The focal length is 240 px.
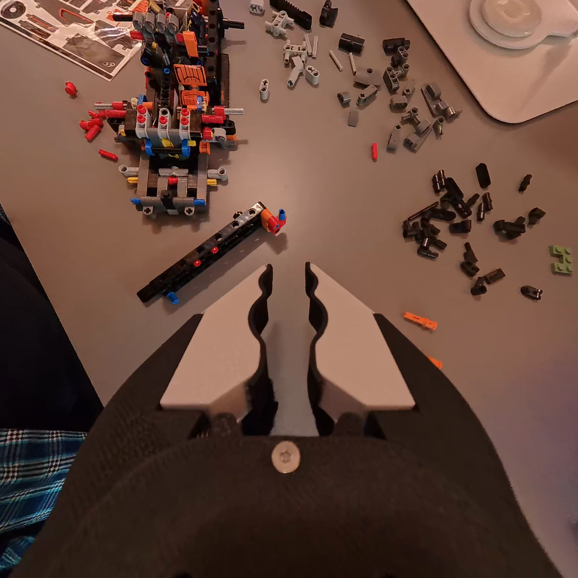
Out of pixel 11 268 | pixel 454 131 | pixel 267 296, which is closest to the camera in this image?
pixel 267 296

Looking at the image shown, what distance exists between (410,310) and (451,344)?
0.133 feet

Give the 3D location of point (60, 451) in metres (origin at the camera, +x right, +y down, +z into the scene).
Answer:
(-0.153, 0.108, 0.162)

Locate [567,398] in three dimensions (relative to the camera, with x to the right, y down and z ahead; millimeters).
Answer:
(216, 85, 188)

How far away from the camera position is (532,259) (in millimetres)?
211

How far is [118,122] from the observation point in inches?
7.94

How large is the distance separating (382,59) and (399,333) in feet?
1.007

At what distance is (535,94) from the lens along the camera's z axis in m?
0.243

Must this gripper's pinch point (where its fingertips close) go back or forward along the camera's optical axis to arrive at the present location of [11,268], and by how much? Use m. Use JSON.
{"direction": "forward", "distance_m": 0.035}

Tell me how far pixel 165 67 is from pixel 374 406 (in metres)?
0.282

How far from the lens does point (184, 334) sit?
0.277ft

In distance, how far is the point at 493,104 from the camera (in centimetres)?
23.9

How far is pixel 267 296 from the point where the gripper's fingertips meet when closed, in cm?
3.5

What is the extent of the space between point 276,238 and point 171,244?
0.088m

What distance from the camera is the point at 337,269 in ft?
0.670

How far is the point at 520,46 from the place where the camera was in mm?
248

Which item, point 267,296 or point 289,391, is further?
point 289,391

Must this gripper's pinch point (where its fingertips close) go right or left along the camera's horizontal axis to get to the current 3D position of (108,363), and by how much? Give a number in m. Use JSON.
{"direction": "left", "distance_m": 0.137}

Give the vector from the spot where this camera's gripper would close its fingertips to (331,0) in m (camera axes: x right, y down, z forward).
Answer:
(0.045, -0.298, 0.111)

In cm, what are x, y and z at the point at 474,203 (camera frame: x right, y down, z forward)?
(16.6, -7.6, 21.7)

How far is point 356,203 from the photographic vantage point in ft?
0.712

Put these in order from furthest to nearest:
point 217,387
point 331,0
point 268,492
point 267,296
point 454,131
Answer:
point 331,0
point 454,131
point 267,296
point 217,387
point 268,492

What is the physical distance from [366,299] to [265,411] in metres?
0.117

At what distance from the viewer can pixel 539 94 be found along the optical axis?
0.797 feet

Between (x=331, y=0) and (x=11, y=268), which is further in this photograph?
(x=331, y=0)

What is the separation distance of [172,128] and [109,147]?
0.072 m

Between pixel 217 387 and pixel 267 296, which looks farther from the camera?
pixel 267 296
